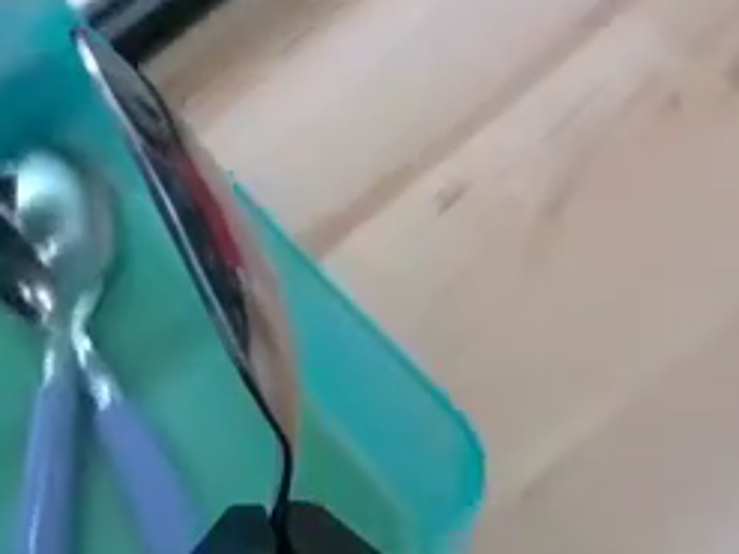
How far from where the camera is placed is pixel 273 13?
0.341 m

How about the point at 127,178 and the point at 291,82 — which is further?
the point at 291,82

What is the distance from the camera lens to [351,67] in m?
0.329

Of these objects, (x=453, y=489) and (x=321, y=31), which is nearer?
(x=453, y=489)

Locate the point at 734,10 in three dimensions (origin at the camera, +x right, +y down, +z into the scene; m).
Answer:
(0.111, -0.082, 0.337)

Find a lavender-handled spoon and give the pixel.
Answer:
(192, 196)

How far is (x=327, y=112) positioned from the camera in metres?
0.320

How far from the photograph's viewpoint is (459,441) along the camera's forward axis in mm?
210

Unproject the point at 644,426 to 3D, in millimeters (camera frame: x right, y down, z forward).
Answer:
(71, 40, 270)

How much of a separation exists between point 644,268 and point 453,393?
6.6cm

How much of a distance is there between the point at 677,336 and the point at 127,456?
154 mm

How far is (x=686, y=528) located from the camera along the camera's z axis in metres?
0.257

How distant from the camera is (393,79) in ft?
1.072

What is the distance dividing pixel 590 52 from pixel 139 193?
14.9cm

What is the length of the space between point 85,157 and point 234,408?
3.69 inches

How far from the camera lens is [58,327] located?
0.896 feet

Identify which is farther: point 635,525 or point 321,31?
point 321,31

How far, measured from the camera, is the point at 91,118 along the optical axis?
0.970ft
